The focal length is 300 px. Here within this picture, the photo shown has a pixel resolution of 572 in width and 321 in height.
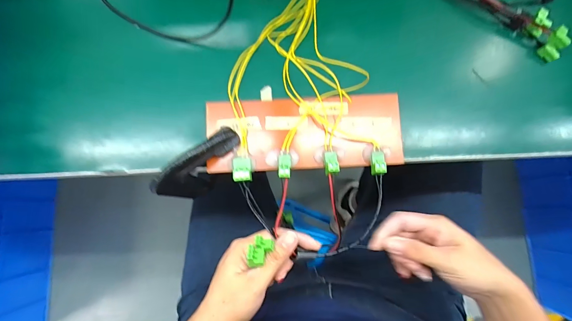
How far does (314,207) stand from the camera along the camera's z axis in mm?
1006

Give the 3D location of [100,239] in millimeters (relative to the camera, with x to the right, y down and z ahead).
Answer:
(-647, 276, 1031)

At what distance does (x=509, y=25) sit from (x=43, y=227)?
1267 mm

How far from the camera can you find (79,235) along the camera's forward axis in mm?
1019

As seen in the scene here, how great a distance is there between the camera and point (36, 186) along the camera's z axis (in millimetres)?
945

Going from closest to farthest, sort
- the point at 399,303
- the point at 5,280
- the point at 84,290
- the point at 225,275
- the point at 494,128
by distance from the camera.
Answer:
the point at 225,275
the point at 399,303
the point at 494,128
the point at 5,280
the point at 84,290

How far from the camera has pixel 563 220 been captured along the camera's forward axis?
0.847 metres

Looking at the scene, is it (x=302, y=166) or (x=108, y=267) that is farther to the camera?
(x=108, y=267)

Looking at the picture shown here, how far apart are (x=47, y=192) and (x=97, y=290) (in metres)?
0.369

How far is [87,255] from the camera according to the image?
1.020m

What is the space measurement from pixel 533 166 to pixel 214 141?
3.505ft

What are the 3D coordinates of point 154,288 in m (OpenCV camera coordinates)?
(-0.461, 0.448, 1.039)

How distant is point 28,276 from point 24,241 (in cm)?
10.8

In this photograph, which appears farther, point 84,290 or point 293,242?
point 84,290

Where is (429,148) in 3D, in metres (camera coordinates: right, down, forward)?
(0.150, -0.013, 0.308)

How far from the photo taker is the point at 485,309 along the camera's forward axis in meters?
0.332

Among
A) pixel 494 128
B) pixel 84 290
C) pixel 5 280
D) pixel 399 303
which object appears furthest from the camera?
pixel 84 290

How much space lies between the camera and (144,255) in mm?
1052

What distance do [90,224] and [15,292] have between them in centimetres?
25.6

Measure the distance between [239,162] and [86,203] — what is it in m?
0.992

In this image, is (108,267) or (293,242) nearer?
(293,242)

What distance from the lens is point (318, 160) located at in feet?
0.971

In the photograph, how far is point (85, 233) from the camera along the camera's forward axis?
40.30 inches
